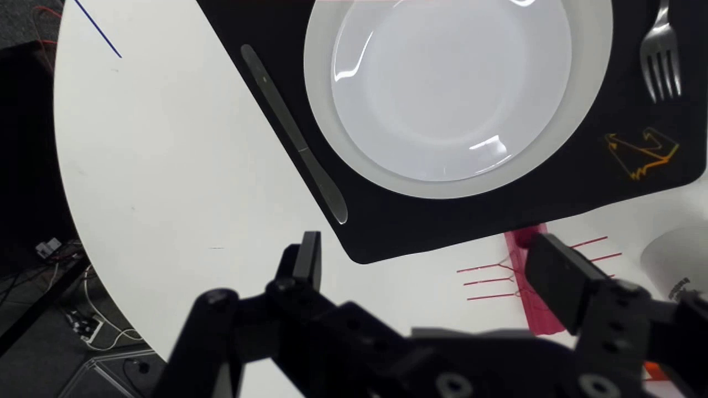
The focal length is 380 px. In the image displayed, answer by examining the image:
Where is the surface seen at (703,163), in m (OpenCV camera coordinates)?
(0.328, -0.032, 0.350)

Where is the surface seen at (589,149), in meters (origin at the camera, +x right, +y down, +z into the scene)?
(0.227, -0.046, 0.356)

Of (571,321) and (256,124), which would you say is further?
(256,124)

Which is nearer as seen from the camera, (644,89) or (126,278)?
(644,89)

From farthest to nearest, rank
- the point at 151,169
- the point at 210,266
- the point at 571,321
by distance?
the point at 210,266
the point at 151,169
the point at 571,321

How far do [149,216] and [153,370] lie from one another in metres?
2.04

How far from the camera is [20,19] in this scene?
3.704ft

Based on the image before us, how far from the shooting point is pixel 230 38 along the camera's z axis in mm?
342

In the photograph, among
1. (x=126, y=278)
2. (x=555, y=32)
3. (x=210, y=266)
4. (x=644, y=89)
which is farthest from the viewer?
(x=126, y=278)

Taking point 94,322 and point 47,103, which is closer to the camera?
point 47,103

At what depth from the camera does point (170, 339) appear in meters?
0.64

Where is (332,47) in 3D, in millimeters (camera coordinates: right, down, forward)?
(-13, -125, 315)

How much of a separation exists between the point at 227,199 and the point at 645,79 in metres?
0.43

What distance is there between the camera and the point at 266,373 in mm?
650

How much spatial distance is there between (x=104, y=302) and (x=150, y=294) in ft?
5.17

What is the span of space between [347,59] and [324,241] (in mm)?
227

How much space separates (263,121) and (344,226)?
5.98 inches

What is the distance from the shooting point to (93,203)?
1.583 ft

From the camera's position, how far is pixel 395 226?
439mm

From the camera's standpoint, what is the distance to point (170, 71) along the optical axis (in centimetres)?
36.9

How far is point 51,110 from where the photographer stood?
116.5cm

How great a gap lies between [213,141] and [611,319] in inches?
15.32

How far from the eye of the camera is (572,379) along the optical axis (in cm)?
7.1
